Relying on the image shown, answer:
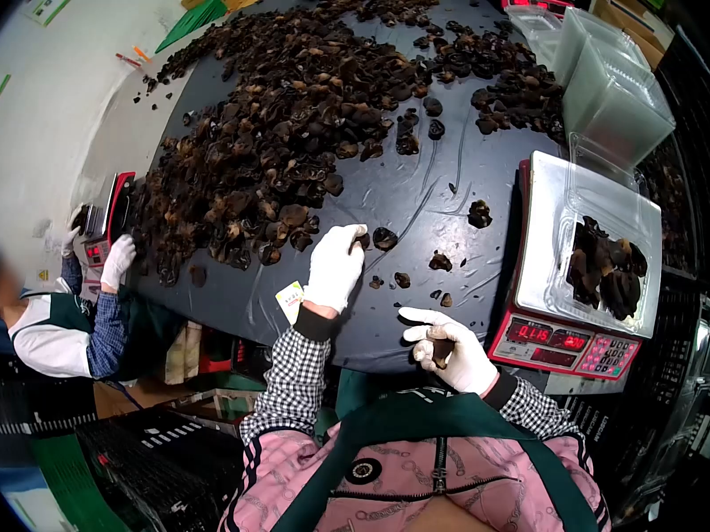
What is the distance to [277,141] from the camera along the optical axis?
43.5 cm

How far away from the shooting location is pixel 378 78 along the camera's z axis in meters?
0.44

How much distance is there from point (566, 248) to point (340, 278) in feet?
1.04

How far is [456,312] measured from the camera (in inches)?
16.04

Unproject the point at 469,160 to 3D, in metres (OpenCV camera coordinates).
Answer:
(0.205, -0.187, 0.430)

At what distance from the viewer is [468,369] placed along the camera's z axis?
0.32 m

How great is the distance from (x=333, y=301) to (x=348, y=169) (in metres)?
0.26

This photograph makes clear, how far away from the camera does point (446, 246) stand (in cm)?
42.6

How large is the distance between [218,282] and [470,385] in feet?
1.66

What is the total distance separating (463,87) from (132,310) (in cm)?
111.8

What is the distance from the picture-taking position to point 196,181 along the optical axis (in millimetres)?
460

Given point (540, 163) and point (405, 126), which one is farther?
point (405, 126)

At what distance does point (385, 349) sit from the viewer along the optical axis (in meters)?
0.43

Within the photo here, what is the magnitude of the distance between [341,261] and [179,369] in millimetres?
856

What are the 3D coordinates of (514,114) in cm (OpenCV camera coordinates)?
(30.9, -28.8, 39.8)

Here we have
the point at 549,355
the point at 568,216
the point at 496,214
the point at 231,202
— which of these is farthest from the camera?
the point at 231,202

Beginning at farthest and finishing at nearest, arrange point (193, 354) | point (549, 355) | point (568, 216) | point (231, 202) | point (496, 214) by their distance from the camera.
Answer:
point (193, 354) > point (231, 202) > point (496, 214) > point (549, 355) > point (568, 216)

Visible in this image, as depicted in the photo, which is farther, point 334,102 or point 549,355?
point 334,102

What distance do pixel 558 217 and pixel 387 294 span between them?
11.46 inches

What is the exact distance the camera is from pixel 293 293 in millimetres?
480

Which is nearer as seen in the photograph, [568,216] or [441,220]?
[568,216]

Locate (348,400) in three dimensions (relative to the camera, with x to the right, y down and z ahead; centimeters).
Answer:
(-0.9, 24.3, 44.9)

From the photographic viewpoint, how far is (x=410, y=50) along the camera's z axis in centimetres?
47.6
